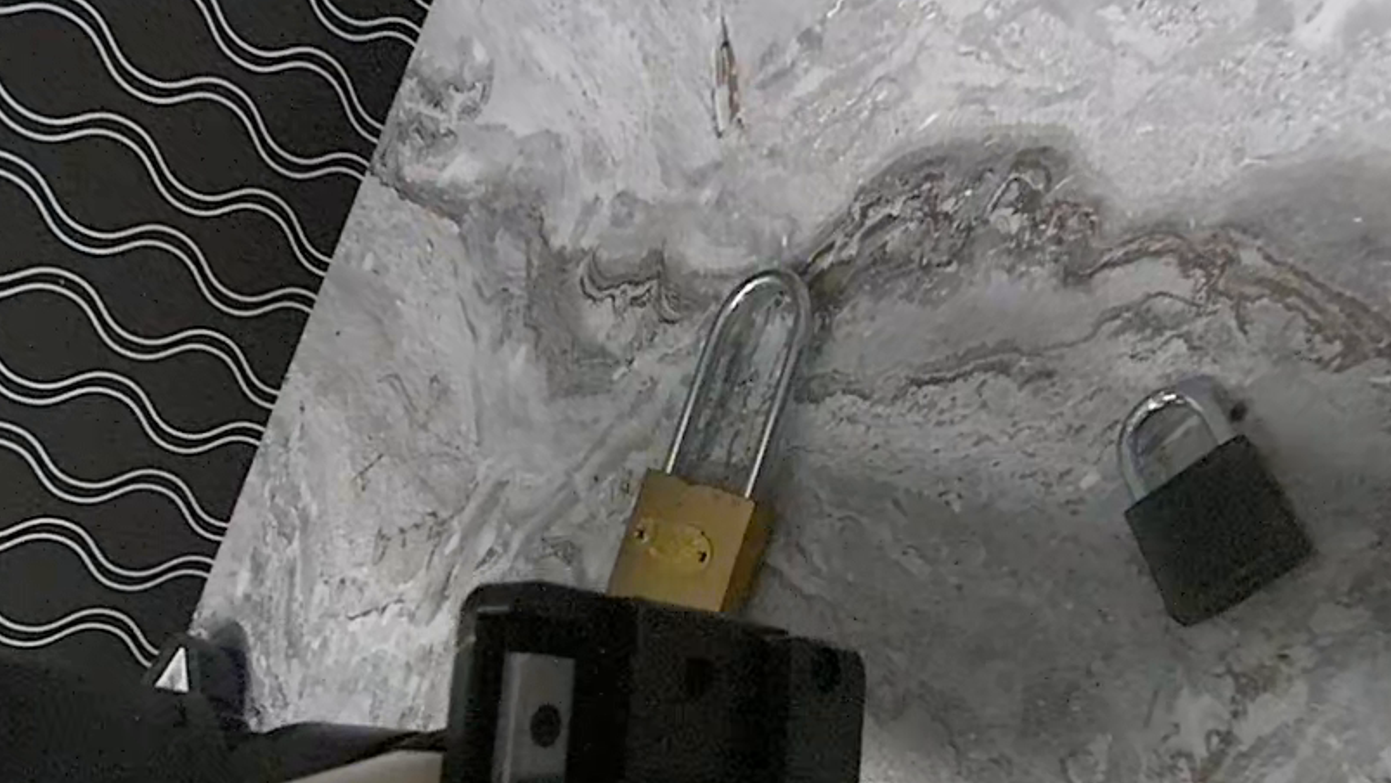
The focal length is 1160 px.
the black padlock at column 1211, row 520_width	3.3 centimetres
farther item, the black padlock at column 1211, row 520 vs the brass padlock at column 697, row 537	the brass padlock
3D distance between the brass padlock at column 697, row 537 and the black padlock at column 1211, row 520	16.3 centimetres
